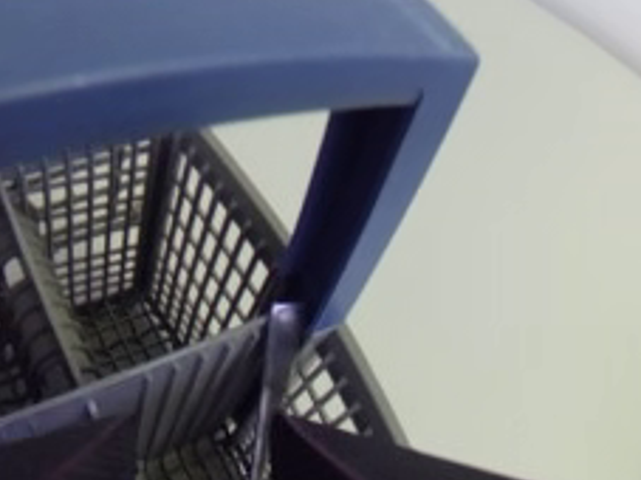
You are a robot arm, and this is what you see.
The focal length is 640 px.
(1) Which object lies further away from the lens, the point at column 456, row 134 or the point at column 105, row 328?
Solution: the point at column 456, row 134
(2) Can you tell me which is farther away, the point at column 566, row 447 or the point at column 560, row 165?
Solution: the point at column 560, row 165
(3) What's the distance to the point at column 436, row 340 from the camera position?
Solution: 12.3 inches
